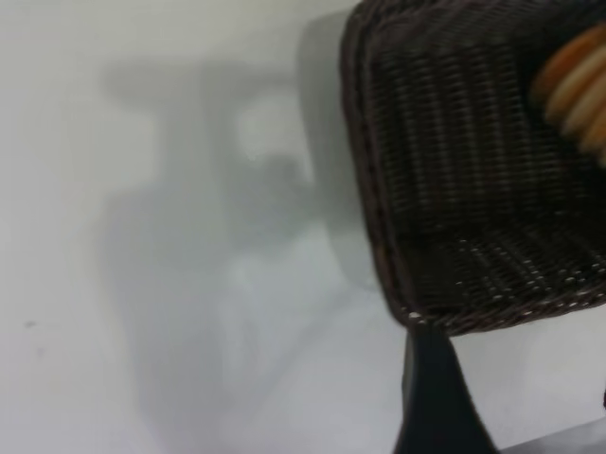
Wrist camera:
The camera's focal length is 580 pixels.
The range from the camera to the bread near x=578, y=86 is 39.4 centimeters.
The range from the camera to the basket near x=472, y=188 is 43.3 centimeters.
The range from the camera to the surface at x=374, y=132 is 32.2 centimeters.
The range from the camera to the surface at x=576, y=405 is 49.4 centimeters.
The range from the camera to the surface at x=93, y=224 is 40.7 centimeters.
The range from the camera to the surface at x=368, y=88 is 31.5 centimeters.
